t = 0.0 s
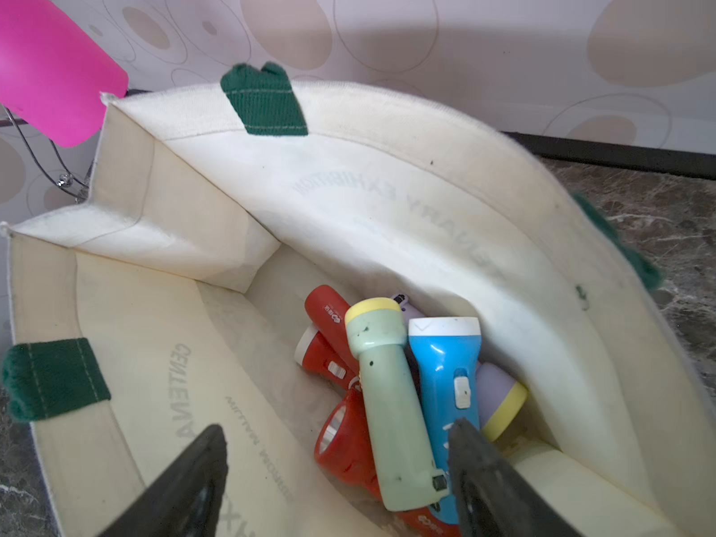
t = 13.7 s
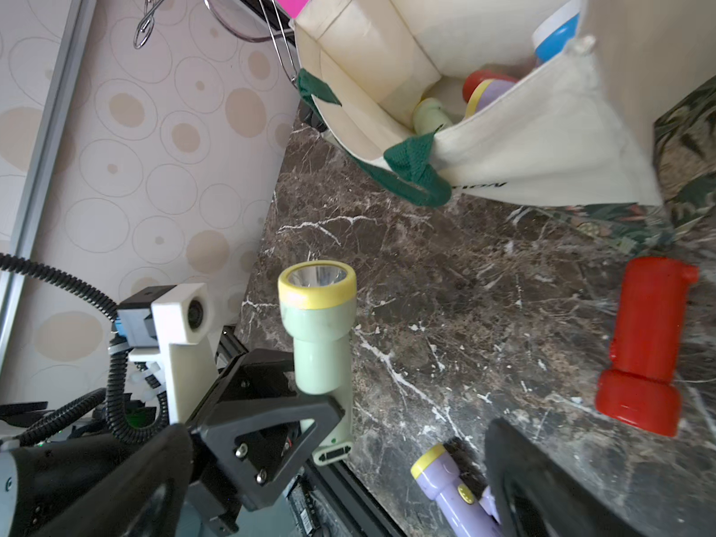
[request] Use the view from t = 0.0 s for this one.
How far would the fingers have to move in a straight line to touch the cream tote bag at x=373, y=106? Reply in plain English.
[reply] Distance from the fingertips to the cream tote bag at x=373, y=106: 12.3 centimetres.
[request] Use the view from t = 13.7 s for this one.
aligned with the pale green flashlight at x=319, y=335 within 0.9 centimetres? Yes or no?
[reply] No.
